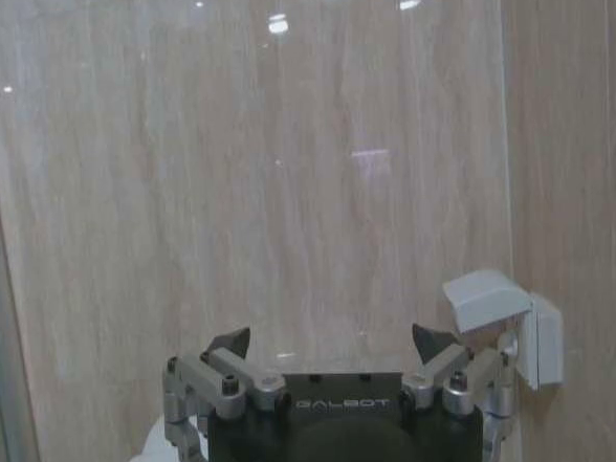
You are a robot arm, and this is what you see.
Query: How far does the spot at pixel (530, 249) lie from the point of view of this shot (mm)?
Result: Approx. 552 mm.
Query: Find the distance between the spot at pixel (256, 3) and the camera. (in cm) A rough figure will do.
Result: Approx. 65 cm.
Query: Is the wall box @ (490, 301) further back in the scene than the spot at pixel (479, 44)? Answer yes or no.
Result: No.
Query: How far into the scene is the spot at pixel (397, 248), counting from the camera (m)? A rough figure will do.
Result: Approx. 0.64 m.
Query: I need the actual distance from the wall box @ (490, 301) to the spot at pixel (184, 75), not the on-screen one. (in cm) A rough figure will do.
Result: Approx. 62 cm.
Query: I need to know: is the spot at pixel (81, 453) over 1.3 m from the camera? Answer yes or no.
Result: No.
